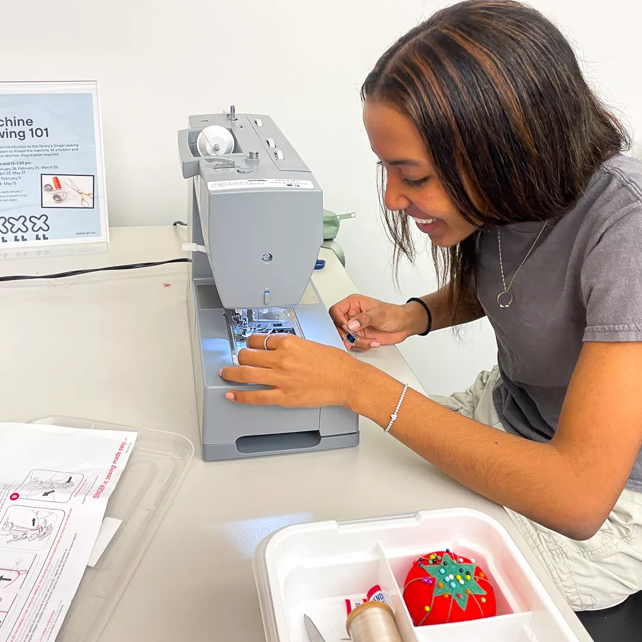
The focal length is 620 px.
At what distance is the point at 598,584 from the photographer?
89 centimetres

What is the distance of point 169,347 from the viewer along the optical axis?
1.10 m

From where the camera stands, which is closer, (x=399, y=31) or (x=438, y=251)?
(x=438, y=251)

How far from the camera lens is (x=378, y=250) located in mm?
1810

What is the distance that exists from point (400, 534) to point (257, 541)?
17cm

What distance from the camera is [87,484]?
784mm

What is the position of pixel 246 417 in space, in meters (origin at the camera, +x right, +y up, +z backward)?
(-0.10, -0.13, -0.84)

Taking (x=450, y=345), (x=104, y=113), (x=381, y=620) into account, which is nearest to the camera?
(x=381, y=620)

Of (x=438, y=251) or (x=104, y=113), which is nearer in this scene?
(x=438, y=251)

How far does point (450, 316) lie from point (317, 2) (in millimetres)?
784

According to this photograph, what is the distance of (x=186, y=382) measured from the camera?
101cm

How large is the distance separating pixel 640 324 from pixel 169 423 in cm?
64

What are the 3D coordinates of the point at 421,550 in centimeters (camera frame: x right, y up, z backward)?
(11, -24, -66)

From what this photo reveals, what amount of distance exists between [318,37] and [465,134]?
84cm

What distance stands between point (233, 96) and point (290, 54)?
0.54 feet

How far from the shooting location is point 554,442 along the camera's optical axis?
0.76 metres

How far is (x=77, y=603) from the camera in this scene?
0.64 metres

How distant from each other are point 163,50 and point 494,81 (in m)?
0.92

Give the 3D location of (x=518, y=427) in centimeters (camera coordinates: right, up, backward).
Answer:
(35, -19, -111)

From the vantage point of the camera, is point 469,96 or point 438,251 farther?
point 438,251

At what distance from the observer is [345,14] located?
145 centimetres

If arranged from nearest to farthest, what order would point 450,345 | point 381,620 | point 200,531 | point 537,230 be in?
point 381,620 < point 200,531 < point 537,230 < point 450,345

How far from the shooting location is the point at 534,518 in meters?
0.76
